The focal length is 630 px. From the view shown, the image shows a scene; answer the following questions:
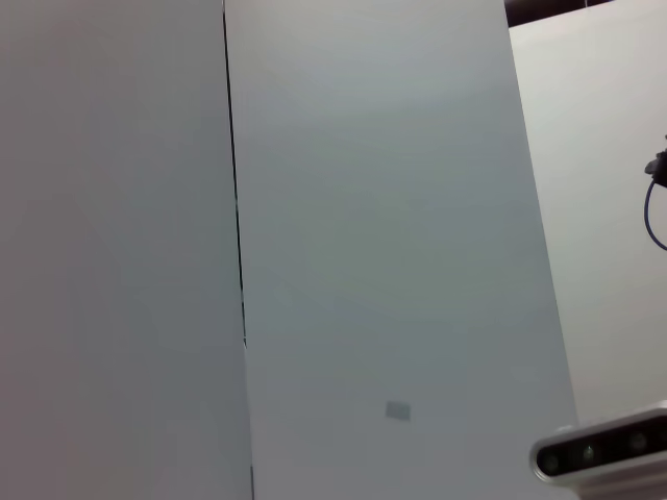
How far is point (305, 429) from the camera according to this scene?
0.772m

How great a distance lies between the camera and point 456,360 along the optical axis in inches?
28.79

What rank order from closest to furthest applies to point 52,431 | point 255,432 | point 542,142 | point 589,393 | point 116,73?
point 52,431 → point 116,73 → point 255,432 → point 589,393 → point 542,142

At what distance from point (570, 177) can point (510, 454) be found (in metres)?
1.783

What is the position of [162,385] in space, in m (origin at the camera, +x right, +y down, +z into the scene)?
(-0.171, 0.138, 0.662)

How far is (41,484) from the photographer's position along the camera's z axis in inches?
20.19

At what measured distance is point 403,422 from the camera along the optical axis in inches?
29.05

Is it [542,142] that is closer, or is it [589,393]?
[589,393]

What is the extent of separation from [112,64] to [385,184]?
1.137ft

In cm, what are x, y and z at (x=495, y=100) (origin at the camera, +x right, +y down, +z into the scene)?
(20.6, -18.7, 78.1)

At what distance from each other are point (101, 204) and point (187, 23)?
1.079 feet

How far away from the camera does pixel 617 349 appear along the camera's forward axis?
2094mm

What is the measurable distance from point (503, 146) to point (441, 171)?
0.078 m

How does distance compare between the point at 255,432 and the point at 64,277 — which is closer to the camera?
the point at 64,277

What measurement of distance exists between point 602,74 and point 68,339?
7.464ft

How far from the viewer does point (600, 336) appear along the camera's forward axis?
2117 millimetres

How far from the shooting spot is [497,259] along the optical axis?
0.740m

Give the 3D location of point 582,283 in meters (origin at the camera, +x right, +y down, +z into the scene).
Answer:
(0.867, 0.105, 2.173)

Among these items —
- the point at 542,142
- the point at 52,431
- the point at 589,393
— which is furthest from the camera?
the point at 542,142

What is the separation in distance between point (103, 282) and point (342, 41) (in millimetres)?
469

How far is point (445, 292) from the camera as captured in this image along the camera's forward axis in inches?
29.61

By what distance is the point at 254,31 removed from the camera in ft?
3.014

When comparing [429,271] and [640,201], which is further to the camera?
[640,201]
